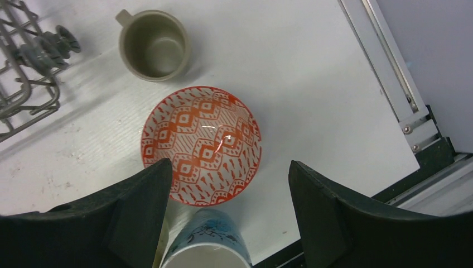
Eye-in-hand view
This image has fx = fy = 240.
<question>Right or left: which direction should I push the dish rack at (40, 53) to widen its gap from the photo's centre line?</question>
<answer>Left.</answer>
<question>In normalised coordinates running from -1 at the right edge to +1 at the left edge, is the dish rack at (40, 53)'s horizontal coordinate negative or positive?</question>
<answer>Positive.</answer>
